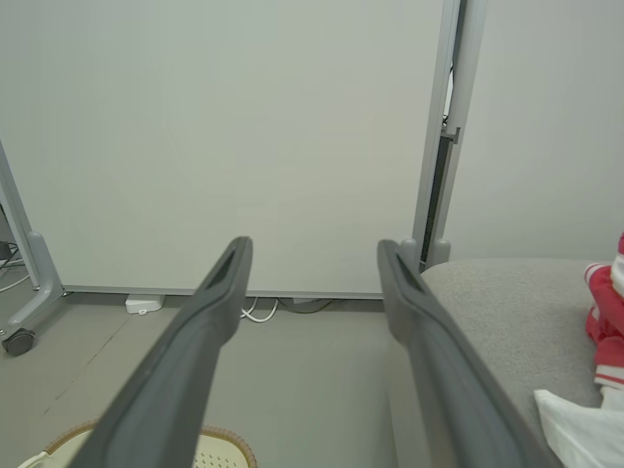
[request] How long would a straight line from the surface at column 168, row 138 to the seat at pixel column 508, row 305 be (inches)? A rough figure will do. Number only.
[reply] 27
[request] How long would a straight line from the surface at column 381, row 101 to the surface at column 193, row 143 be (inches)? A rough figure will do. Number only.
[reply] 16
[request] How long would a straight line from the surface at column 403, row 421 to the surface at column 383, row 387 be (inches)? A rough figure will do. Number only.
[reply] 11
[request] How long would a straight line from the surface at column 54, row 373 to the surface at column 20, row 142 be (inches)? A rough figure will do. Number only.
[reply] 21
